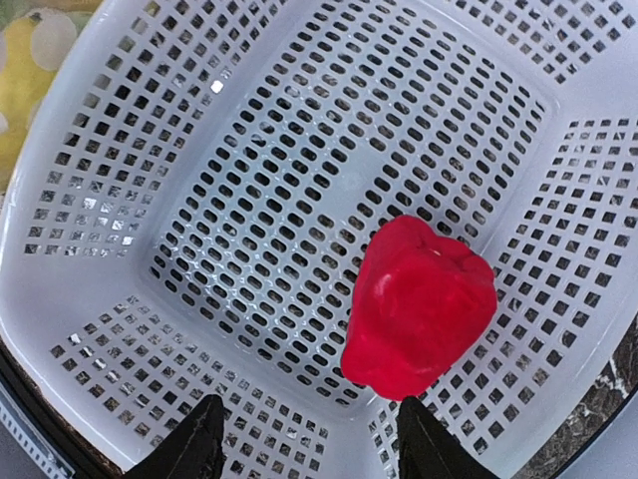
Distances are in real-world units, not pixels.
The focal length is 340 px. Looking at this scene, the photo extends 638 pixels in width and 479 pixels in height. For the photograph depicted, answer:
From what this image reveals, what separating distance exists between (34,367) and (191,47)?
0.188 meters

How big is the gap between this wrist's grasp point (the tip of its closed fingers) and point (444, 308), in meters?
0.077

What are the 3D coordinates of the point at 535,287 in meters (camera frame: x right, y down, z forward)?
(0.118, 0.025, 0.151)

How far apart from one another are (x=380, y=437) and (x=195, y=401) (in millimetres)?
120

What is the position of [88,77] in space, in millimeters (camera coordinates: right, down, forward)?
(-98, -72, 117)

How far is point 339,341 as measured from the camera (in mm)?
217

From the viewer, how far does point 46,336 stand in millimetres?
137

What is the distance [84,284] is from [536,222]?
27.3 centimetres

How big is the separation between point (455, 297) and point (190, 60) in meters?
0.179

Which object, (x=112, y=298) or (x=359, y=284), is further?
(x=112, y=298)

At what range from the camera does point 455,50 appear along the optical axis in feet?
0.623

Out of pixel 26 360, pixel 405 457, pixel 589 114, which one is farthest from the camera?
pixel 589 114

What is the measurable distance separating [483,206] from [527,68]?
10.3 centimetres

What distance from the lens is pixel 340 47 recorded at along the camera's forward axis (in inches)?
7.79

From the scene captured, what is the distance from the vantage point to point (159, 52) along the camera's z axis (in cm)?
14.1

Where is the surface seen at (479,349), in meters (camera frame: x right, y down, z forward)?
(0.092, 0.059, 0.163)

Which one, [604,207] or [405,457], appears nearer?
[405,457]

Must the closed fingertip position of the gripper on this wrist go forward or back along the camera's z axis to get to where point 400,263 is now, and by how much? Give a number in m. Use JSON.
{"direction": "forward", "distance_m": 0.048}

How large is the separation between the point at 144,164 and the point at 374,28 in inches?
6.73

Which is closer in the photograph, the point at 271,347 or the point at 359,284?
the point at 359,284

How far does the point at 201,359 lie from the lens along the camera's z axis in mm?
195

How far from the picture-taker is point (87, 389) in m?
0.136

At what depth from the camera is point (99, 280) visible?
0.607ft

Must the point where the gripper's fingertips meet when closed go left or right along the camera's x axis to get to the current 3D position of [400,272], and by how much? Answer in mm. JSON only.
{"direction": "right", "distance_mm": 38}

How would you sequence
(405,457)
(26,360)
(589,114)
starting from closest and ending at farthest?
1. (405,457)
2. (26,360)
3. (589,114)

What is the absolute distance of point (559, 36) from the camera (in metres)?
0.143

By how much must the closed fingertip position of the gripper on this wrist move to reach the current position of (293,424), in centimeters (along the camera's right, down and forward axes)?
(-1.0, 6.0, 9.4)
